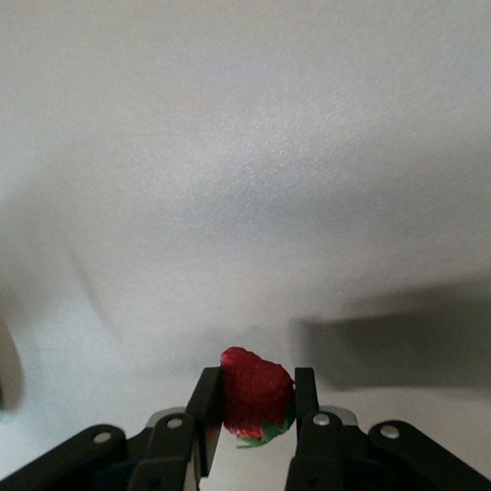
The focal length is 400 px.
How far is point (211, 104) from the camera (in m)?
0.167
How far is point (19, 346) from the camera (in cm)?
33.5
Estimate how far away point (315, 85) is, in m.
0.144
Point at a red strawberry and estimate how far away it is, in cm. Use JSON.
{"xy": [258, 388], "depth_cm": 14.6}
